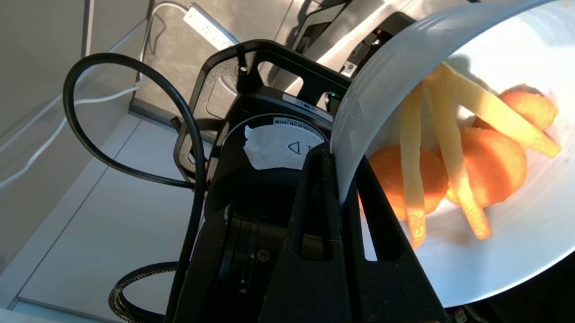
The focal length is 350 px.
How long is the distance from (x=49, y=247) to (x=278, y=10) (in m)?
0.890

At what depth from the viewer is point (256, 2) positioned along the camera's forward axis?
3.497 feet

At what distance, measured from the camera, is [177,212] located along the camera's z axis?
110.1cm

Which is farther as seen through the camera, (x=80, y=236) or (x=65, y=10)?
(x=80, y=236)

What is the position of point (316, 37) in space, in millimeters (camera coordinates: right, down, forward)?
(82, -344, 973)

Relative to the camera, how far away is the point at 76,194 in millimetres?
992

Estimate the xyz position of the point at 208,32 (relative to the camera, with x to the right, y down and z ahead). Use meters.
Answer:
(-0.246, -0.402, 1.115)

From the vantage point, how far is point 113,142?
1.169m

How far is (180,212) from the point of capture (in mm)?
1105

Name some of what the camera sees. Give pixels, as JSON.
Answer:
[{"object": "scraps", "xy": [459, 162]}, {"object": "dish", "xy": [550, 189]}]

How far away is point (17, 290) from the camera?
784mm

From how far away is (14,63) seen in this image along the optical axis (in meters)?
0.536

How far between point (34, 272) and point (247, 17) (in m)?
0.884

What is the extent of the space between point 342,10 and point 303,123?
0.701m

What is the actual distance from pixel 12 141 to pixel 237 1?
28.16 inches

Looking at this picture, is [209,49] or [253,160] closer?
[253,160]

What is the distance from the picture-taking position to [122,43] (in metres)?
0.930

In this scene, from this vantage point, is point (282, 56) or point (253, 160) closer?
point (253, 160)
